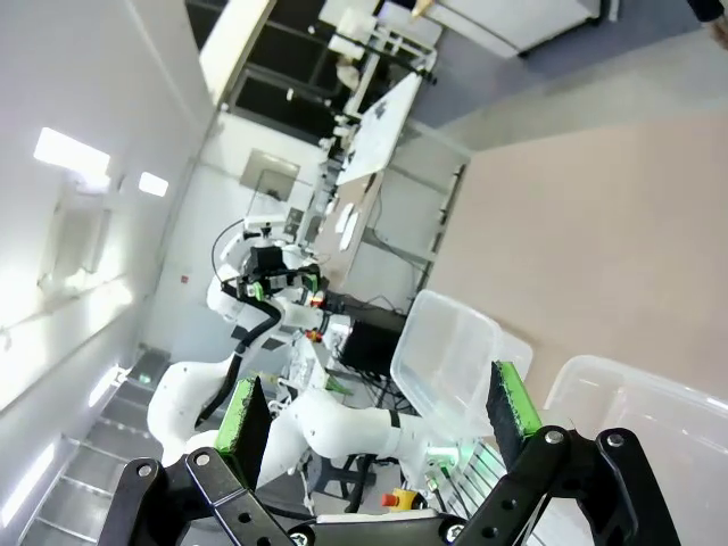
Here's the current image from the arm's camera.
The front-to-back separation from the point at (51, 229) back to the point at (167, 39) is 0.86 m.
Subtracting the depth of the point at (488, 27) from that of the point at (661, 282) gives -1.96 m.
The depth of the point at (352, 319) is 2.10 m.
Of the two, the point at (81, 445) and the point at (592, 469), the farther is the point at (81, 445).
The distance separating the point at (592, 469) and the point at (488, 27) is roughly 3.04 m.
